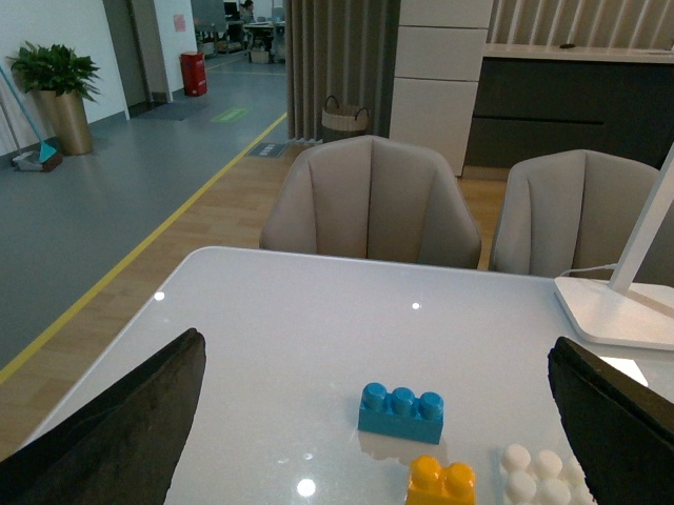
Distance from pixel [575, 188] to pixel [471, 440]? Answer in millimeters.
Estimated: 620 mm.
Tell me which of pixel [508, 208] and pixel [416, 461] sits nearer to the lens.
Pixel [416, 461] is closer to the camera.
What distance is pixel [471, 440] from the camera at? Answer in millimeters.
488 mm.
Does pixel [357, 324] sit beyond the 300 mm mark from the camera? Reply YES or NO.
YES
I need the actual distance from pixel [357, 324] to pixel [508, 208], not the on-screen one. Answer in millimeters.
Straight line: 445 mm.
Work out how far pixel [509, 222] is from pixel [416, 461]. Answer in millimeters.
Best guess: 625 mm.
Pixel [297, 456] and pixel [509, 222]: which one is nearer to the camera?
Pixel [297, 456], it seems.
